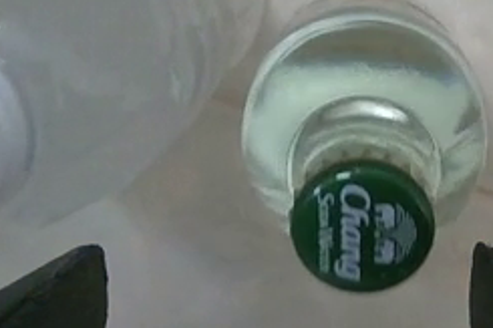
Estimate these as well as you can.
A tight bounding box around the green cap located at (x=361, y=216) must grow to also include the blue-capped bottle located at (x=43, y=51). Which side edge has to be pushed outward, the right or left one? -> left
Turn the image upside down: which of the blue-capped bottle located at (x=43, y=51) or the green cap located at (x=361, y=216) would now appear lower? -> the blue-capped bottle
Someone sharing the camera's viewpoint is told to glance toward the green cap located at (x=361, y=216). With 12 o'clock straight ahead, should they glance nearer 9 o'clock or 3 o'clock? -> 3 o'clock
